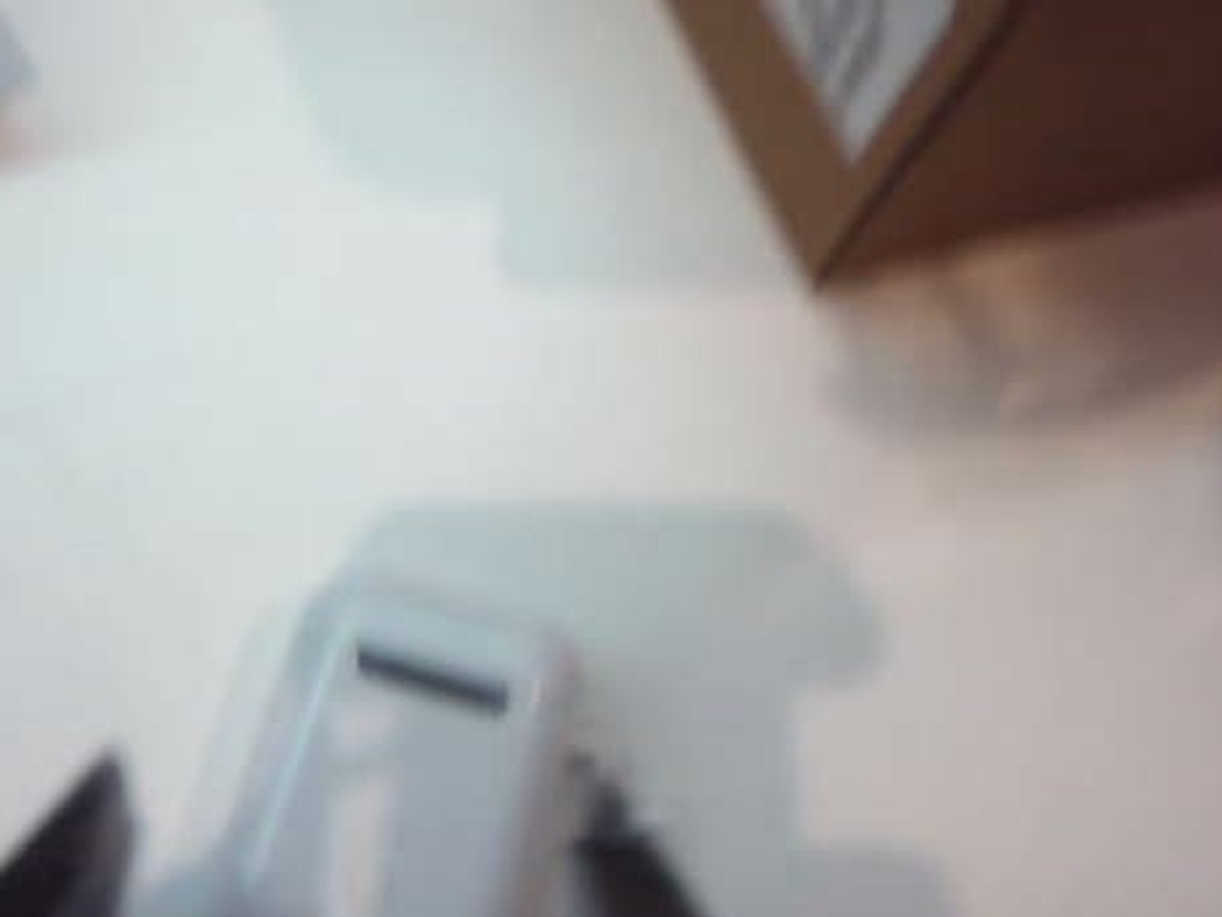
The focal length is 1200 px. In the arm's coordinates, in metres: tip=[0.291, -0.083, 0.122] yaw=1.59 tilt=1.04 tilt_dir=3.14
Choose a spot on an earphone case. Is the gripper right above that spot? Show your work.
Earphone case: at (407, 788)
Spot straight below the gripper: (362, 898)
Error right in the image ~ 0.005 m
Error up in the image ~ 0.013 m
Image right, in the arm's axes = (cos(yaw), sin(yaw)) = (cos(1.59), sin(1.59)) = (-0.019, 1.000)
Image up, in the arm's axes = (-sin(yaw), cos(yaw)) = (-1.000, -0.019)
Move = error right * image right + error up * image up = 0.005 * (-0.019, 1.000) + 0.013 * (-1.000, -0.019) = (-0.013, 0.005) m
Target = tip + move = (0.291, -0.083) + (-0.013, 0.005) = (0.278, -0.078) m
Distance to move = sqrt((-0.013)**2 + 0.005**2) = 0.014 m
Lined up (within 0.02 m)? 0.014 < 0.02, so yes
